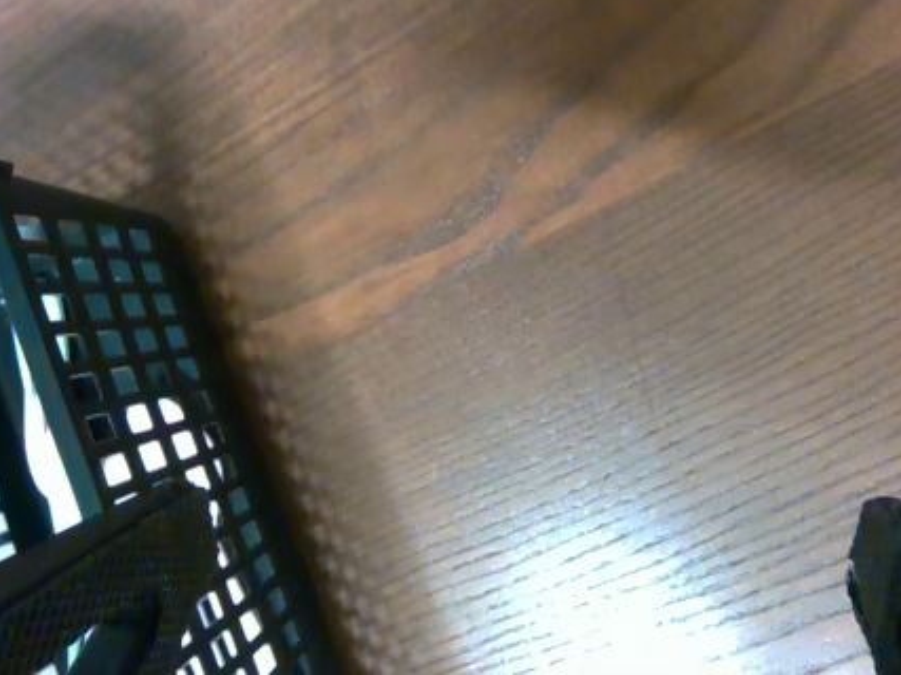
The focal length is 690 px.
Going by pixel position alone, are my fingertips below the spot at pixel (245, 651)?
no
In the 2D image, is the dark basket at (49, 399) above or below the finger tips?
above
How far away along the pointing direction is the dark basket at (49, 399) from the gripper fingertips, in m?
0.074 m
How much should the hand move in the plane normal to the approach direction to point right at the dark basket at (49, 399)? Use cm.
12.2 cm left, 2.6 cm down
